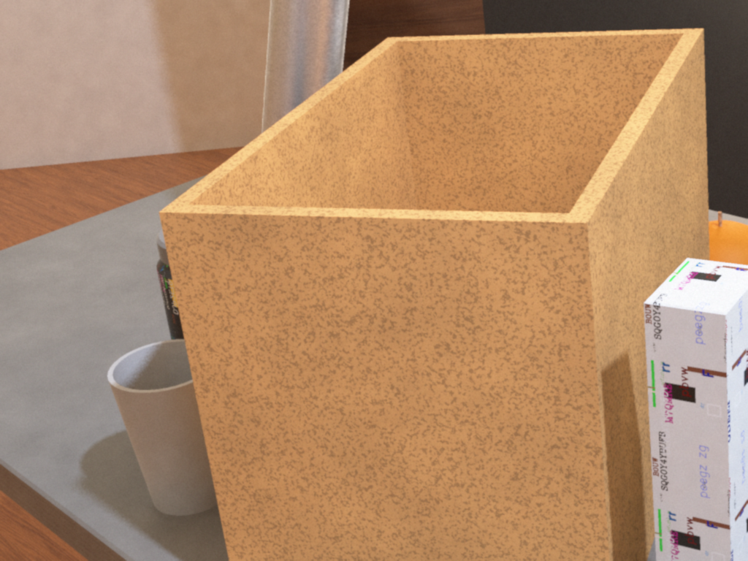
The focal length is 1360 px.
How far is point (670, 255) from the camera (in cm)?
72.8
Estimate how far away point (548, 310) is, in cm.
57.1
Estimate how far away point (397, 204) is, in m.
0.873
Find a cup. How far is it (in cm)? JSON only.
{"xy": [165, 426], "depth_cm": 76.1}
